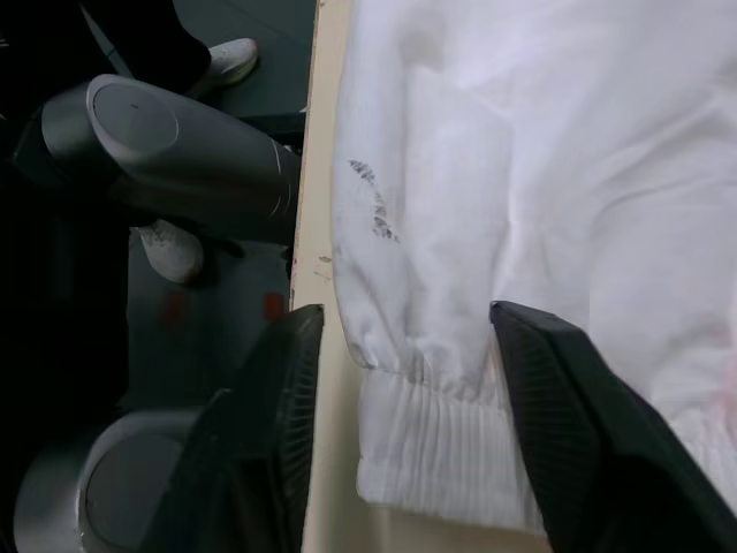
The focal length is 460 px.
**Question:** Tell me the distance from the viewpoint to the spot at x=532, y=161. Answer in cm.
**Answer:** 12.1

**Question:** Depth check: which is nearer the camera, the spot at x=609, y=173 or the spot at x=147, y=442?
**Answer:** spot at x=609, y=173

**Question:** How far would I have to move to get from the spot at x=147, y=442 to the spot at x=532, y=161 in a straight line (cm)?
**Answer:** 24.7

**Question:** Looking at this photo, what's the depth of the spot at x=495, y=123 (cm)?
**Answer:** 12.8

**Question:** How far off is the spot at x=377, y=112 from whoever took this picture (cm)?
**Answer:** 11.6

**Question:** how far the spot at x=669, y=203 from the spot at x=549, y=259
Answer in cm.
**Answer:** 3.1

**Question:** Looking at this photo, what's the depth of the spot at x=549, y=259 (cm)?
**Answer:** 11.1

